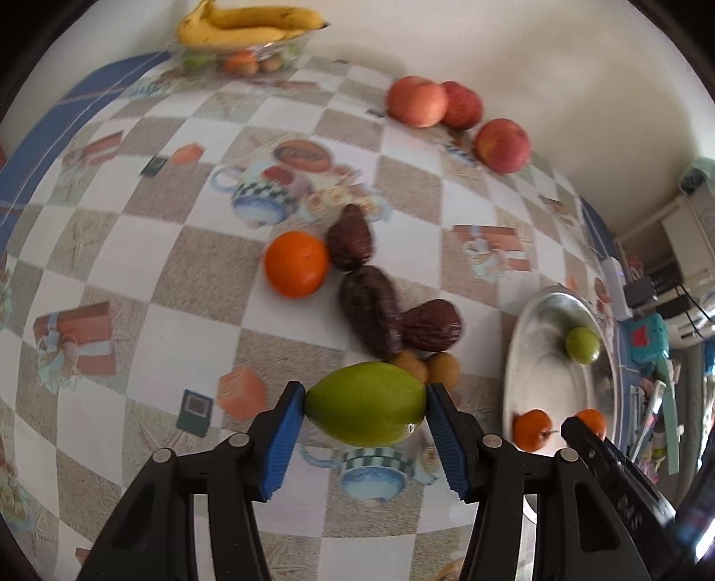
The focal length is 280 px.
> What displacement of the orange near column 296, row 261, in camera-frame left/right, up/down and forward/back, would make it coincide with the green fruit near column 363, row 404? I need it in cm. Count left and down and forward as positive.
(-3.6, +6.3, -4.2)
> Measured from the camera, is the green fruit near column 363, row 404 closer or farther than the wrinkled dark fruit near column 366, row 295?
closer
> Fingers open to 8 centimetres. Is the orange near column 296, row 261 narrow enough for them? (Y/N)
Y.
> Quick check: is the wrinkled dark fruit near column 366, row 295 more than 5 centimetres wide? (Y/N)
N.
